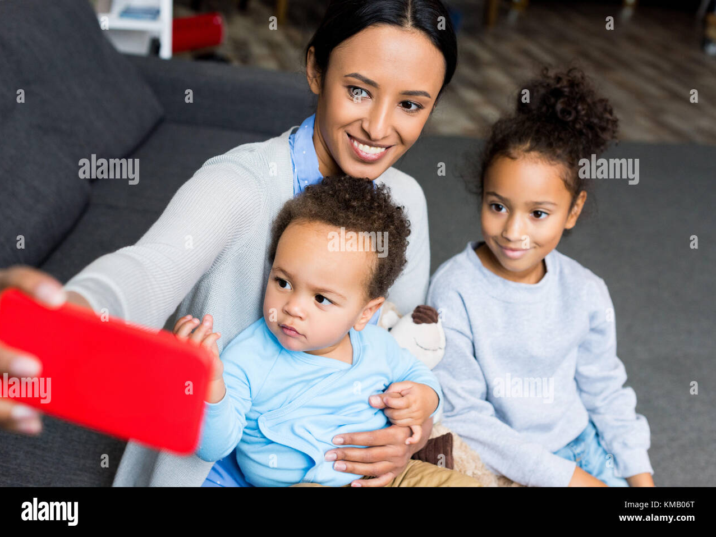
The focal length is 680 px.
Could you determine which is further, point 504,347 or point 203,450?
point 504,347

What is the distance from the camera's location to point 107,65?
6.90ft

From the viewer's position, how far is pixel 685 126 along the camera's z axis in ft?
14.8

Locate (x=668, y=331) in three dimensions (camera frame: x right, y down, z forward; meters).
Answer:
(1.06, 0.21, 2.32)

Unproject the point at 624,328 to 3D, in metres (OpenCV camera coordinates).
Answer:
(0.90, 0.20, 2.31)

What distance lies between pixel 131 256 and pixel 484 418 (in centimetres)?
76

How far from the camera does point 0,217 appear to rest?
1399 millimetres

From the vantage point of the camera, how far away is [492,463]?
3.91 ft

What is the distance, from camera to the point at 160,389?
0.43 m

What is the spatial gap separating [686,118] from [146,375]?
5015 mm

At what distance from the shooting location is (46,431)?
1.21 meters

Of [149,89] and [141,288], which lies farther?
[149,89]

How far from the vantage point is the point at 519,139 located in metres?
1.24

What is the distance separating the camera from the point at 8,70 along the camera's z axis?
161 cm

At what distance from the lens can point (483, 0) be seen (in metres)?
7.43

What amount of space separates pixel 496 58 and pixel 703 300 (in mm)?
3534

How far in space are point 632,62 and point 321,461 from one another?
5.88 meters

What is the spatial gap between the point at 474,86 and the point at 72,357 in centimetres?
470

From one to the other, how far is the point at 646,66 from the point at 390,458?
19.0ft

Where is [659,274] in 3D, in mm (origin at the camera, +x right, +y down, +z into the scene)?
(1184, 22, 2678)
